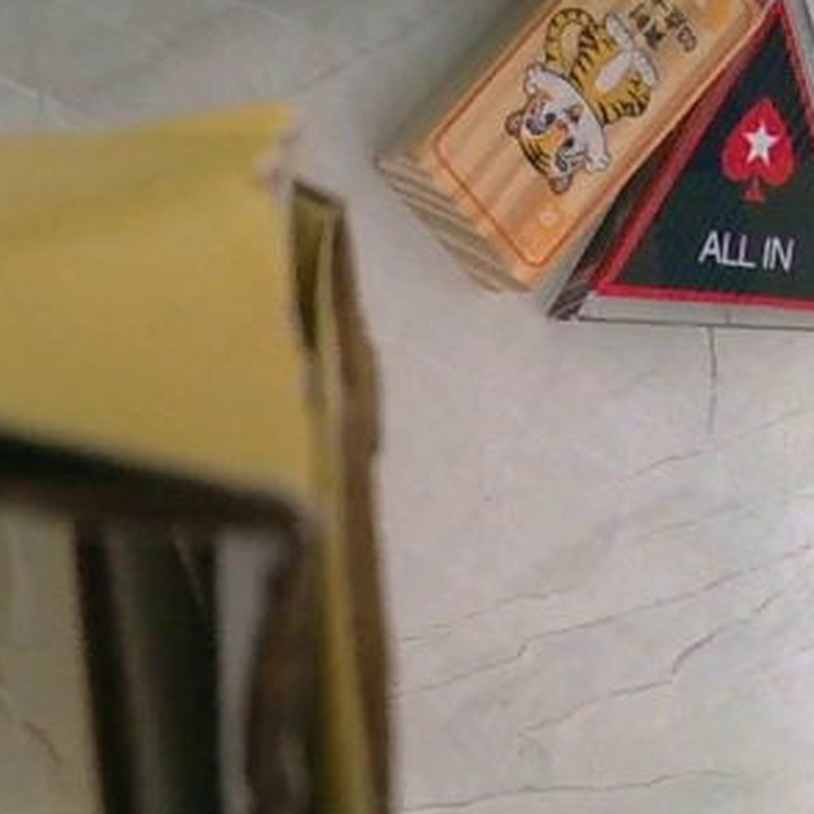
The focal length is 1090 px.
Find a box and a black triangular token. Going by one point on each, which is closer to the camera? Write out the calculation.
Box: at (527, 142), depth ≈ 16.2 cm
Black triangular token: at (743, 225), depth ≈ 18.6 cm
Compare the depths: 16.2 < 18.6
Closer: box
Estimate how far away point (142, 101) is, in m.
0.157
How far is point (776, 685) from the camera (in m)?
0.220
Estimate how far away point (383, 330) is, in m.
0.176
